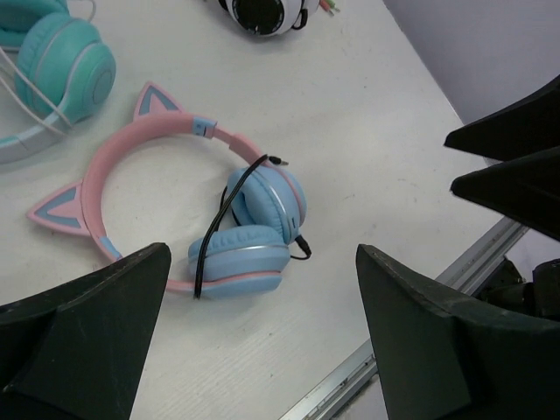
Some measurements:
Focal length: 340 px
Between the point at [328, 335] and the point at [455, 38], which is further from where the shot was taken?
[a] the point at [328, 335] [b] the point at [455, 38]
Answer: [b] the point at [455, 38]
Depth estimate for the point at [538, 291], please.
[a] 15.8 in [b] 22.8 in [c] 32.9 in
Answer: [a] 15.8 in
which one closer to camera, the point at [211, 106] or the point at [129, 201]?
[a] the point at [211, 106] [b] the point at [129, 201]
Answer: [b] the point at [129, 201]
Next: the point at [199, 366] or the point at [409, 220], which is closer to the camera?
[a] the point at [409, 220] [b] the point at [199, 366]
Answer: [b] the point at [199, 366]
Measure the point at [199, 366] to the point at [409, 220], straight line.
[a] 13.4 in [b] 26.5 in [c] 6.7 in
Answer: [a] 13.4 in
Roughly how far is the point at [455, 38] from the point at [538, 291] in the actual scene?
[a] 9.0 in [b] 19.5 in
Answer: [b] 19.5 in
